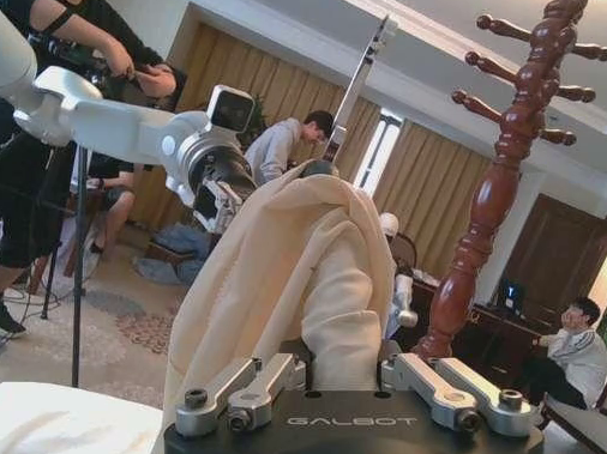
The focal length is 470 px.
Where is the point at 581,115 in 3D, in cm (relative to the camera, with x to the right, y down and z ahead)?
(216.2, -86.9, 360.0)

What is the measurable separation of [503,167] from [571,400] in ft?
10.435

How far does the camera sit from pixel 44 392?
0.667m

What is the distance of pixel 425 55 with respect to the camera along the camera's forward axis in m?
3.621

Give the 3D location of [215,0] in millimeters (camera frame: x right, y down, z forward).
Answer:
(-740, -1909, 4000)

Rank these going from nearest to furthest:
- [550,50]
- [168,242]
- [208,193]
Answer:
[208,193] → [550,50] → [168,242]

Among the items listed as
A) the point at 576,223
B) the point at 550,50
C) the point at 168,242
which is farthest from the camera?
the point at 576,223

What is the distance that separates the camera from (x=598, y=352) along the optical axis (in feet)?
10.914

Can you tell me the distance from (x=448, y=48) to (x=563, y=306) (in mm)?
2857

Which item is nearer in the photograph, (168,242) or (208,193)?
(208,193)

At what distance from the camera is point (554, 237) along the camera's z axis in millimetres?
4545

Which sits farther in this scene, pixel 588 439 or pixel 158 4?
pixel 158 4

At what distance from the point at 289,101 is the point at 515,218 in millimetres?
2540

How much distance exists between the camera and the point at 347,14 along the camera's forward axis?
11.368 feet

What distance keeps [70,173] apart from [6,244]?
1.185ft

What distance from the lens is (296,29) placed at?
409.5 centimetres

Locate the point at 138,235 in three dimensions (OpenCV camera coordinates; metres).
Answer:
(-1.560, 0.082, 4.469)

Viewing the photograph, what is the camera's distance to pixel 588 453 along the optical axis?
3.599m

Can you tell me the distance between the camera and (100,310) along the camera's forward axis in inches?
98.81

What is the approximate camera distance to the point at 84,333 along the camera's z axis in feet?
7.204

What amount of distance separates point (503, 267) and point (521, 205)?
0.676 m

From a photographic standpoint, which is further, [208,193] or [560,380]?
[560,380]

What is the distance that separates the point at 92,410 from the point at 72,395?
40mm
